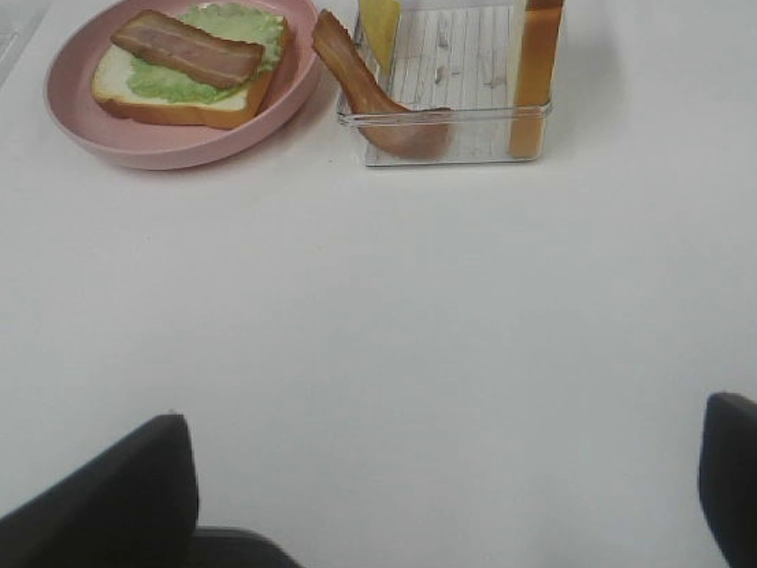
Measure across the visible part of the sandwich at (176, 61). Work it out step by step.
Actual size ≈ 13.6 cm
Opposite edges: (101, 57), (275, 68)
Size in pixels = √((275 − 101)² + (68 − 57)²) = 174 px
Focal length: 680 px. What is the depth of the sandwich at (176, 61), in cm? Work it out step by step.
Distance from the camera = focal length × actual size ÷ size in pixels = 680 × 13.6 ÷ 174 = 53.1 cm
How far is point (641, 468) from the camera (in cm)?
32.6
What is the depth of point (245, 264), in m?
0.421
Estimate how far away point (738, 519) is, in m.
0.108
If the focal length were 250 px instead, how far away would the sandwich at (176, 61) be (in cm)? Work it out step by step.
Distance from the camera = focal length × actual size ÷ size in pixels = 250 × 13.6 ÷ 174 = 19.5 cm
